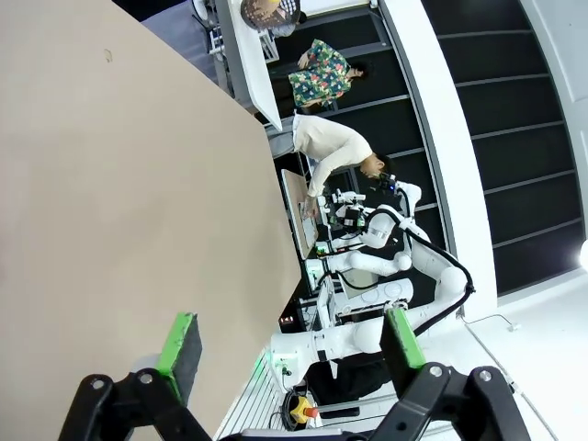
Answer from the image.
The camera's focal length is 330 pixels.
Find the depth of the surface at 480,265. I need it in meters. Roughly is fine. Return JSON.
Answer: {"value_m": 4.15}
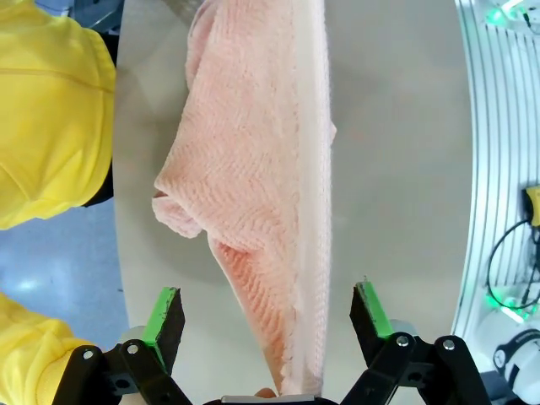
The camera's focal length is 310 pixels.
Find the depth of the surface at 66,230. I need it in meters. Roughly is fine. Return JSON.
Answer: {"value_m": 1.56}
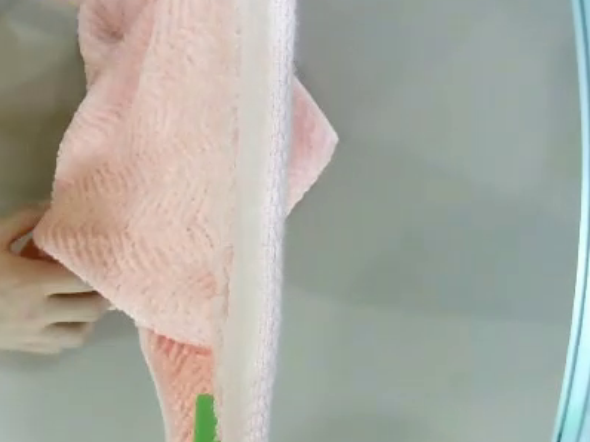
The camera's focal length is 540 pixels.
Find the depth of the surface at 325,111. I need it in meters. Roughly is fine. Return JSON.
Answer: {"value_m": 0.45}
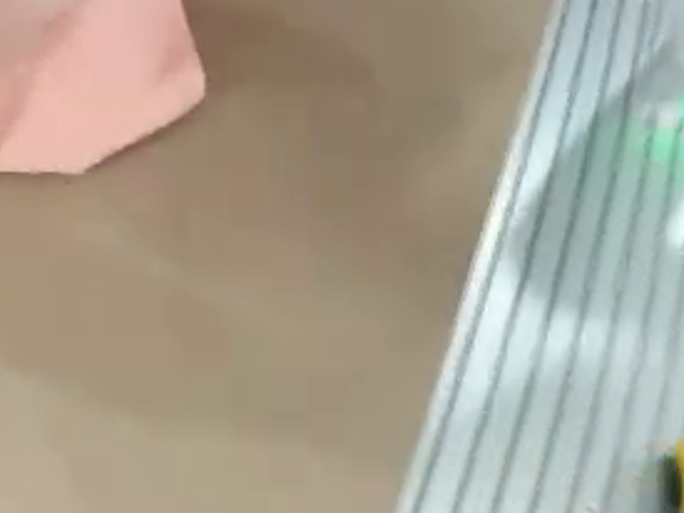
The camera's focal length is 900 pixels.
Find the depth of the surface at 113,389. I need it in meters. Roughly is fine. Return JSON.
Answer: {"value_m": 0.56}
